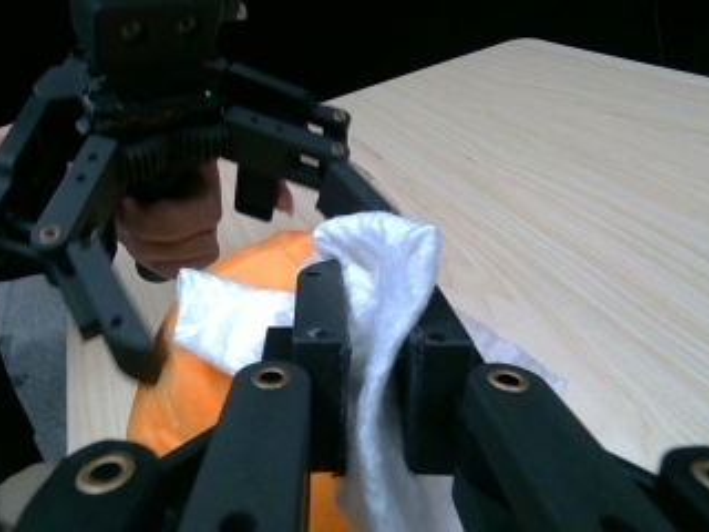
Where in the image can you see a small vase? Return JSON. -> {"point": null}
How far is the wipe near 386,256 from where the picture was taken (metres)? Return JSON. -> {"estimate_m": 0.093}
the depth at the surface at 561,96 (metres)? Return JSON. -> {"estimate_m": 0.494}
